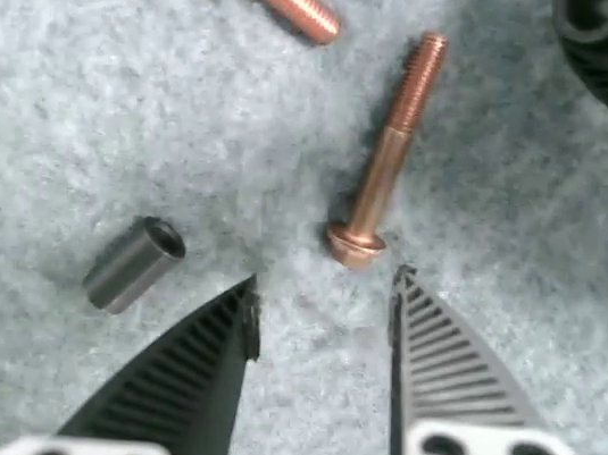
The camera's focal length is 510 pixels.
1. For point 231,197 and point 194,337, how much farther from the camera is the first, in mm?
59
2. Need depth of point 106,137 from the camera. (Unit: mm)
158
3. Estimate depth: point 309,316. (Unit: mm)
197
4. please estimate depth for point 519,161
(Unit: mm)
167
5. Point 122,119 — depth, in mm?
155
